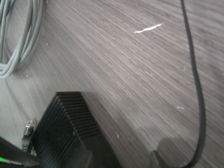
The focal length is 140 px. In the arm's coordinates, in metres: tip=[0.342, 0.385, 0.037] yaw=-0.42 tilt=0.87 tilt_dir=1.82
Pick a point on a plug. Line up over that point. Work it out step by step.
Plug: pixel (30, 125)
Where the gripper would land: (135, 150)
Offset right in the picture: about -0.165 m
Offset up in the picture: about 0.005 m
Picture right, in the arm's axes = (cos(yaw), sin(yaw)) = (cos(-0.42), sin(-0.42)) = (0.913, -0.408)
Picture up, in the arm's axes = (-sin(yaw), cos(yaw)) = (0.408, 0.913)
Move = offset right * picture right + offset up * picture up = -0.165 * (0.913, -0.408) + 0.005 * (0.408, 0.913) = (-0.149, 0.072) m
Goal = tip + move = (0.342, 0.385) + (-0.149, 0.072) = (0.193, 0.457) m
Length of the move = sqrt((-0.149)^2 + 0.072^2) = 0.165 m
Lined up already (within 0.02 m)? 0.165 >= 0.02, so no
